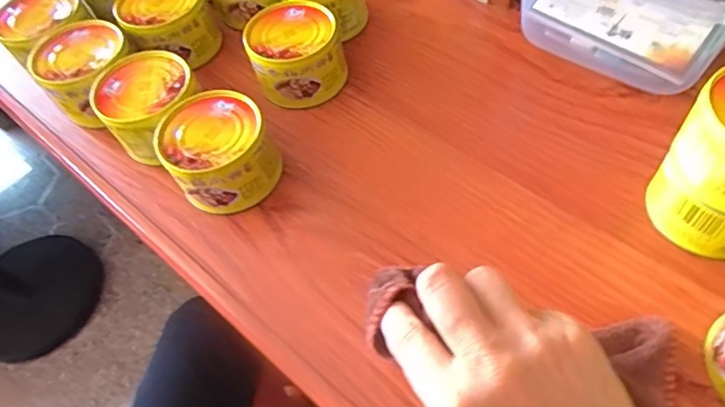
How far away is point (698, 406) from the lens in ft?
0.863

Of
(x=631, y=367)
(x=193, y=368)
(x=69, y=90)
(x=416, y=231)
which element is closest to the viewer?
(x=631, y=367)

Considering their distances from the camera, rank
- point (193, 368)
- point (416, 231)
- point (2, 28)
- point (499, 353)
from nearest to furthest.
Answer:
1. point (499, 353)
2. point (416, 231)
3. point (2, 28)
4. point (193, 368)

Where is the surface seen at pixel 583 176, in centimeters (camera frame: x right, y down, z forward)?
(15.6, -1.9, 35.6)

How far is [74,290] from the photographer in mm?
1416

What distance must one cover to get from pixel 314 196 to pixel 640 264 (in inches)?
8.61

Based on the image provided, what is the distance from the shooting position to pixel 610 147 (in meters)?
0.363

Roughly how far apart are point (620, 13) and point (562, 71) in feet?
0.195

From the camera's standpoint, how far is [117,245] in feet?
4.820

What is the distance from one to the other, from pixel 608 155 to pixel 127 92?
0.352m

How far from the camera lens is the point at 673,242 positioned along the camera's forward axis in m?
0.315

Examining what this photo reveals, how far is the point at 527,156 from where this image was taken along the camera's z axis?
1.222 ft

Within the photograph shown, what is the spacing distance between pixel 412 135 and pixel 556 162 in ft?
0.354

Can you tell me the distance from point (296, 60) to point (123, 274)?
1218 millimetres

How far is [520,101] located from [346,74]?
0.467 feet

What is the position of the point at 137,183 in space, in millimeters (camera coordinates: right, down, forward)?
(-171, -16, 413)

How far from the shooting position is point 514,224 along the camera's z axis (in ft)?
1.127

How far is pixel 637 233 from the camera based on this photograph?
0.326m

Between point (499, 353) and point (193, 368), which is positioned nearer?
point (499, 353)

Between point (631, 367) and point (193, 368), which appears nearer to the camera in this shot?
point (631, 367)

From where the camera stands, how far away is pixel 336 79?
414 millimetres

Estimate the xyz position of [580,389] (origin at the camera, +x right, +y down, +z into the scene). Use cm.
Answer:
(8.7, 7.4, 20.4)
